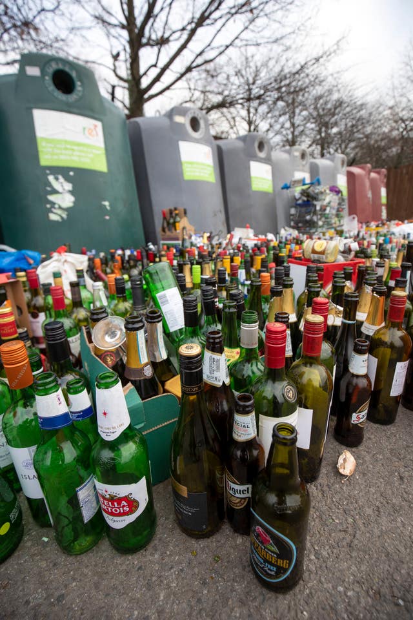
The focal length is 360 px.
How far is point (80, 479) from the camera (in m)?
0.559
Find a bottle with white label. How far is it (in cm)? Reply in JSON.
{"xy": [65, 471], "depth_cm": 54.8}
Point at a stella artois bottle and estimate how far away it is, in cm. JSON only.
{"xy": [122, 469], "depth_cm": 53.4}
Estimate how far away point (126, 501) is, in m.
0.531
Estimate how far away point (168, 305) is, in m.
0.798
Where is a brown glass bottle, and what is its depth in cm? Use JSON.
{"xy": [242, 465], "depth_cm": 54.9}
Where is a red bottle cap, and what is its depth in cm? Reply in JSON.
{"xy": [275, 345], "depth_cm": 54.0}
